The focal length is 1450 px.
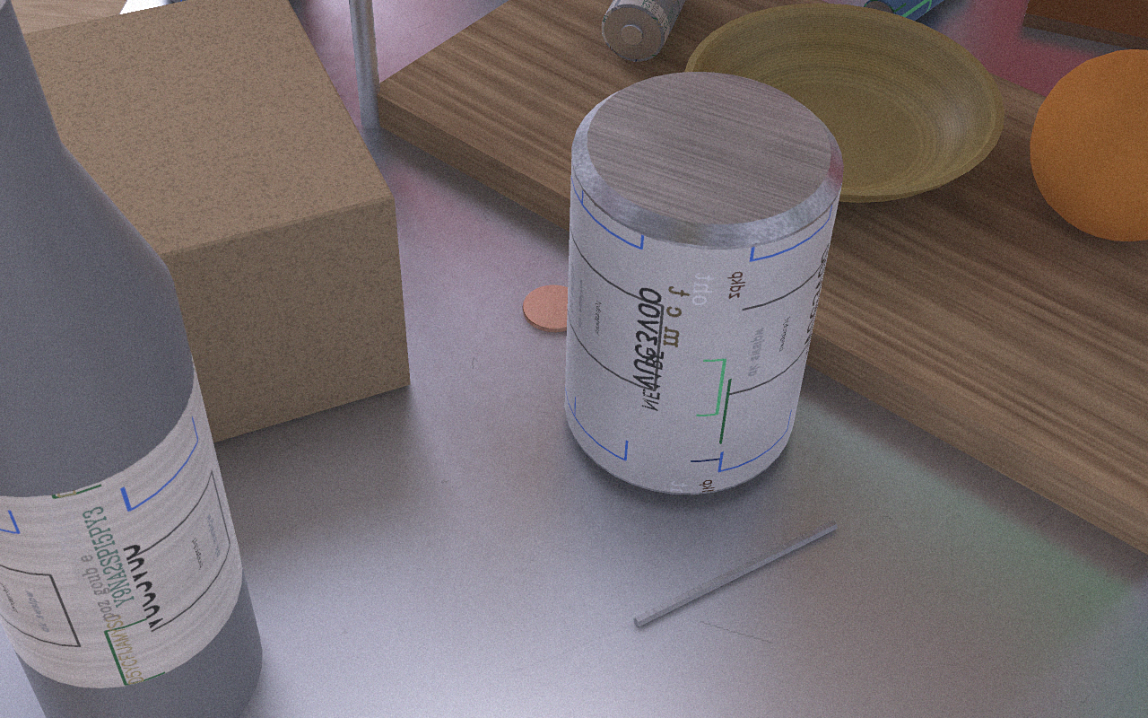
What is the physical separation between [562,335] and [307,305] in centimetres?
9.8

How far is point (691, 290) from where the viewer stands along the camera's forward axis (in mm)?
382

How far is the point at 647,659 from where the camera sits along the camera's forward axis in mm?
409

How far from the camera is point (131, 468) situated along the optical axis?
30.6 centimetres

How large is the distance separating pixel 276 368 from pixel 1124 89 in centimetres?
28.8

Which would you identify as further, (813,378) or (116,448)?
(813,378)

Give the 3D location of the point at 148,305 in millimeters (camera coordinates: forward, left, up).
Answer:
(295, 86, 11)

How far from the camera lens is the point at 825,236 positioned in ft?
1.287

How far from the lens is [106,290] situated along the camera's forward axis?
284mm

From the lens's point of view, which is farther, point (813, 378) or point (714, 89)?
point (813, 378)

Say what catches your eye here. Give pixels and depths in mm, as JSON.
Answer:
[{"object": "bowl", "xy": [869, 91], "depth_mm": 563}, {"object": "coin", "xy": [547, 308], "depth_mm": 502}]

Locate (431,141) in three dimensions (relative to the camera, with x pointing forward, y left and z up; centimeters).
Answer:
(55.6, 5.4, 8.3)

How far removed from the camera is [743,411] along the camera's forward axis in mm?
421

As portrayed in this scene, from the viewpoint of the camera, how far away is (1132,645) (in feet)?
1.364

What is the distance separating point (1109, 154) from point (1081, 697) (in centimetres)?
17.8

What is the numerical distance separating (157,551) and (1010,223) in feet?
1.073

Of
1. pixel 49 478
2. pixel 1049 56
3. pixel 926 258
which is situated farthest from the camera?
pixel 1049 56

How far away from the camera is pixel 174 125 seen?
439 mm
